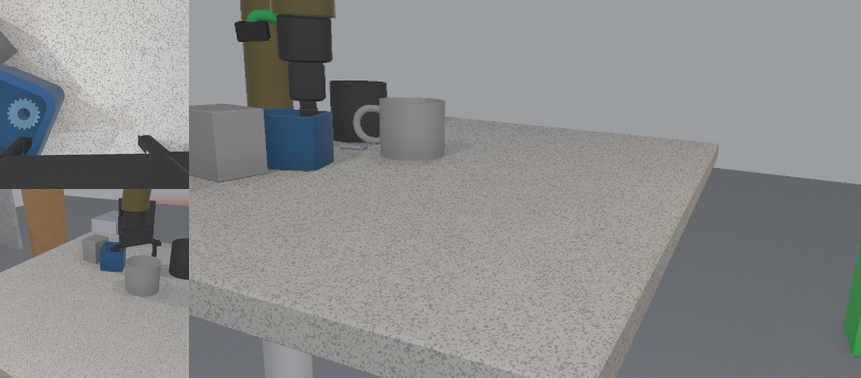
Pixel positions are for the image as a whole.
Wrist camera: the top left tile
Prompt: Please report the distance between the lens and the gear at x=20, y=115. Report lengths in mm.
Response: 128

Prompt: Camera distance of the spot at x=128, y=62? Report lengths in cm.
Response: 15

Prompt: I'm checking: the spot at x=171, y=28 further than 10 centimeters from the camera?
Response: Yes

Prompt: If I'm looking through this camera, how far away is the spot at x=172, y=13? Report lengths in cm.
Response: 15

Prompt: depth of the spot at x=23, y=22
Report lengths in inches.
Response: 5

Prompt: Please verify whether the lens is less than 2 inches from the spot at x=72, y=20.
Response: No

